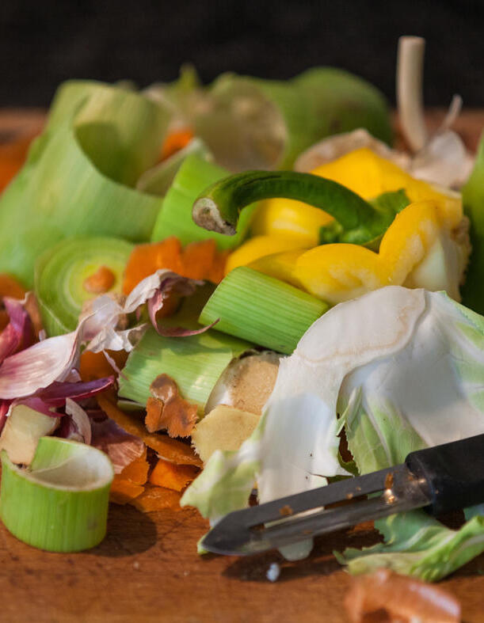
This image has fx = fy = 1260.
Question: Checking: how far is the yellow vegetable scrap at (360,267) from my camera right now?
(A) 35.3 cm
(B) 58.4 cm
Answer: A

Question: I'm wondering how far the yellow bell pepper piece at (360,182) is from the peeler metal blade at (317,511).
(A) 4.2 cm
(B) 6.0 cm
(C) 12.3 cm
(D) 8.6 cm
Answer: C

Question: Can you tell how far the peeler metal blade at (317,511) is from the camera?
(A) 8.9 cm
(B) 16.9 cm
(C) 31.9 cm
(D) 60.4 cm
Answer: C

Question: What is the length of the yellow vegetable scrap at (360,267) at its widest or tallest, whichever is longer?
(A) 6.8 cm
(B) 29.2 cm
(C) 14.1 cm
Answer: A

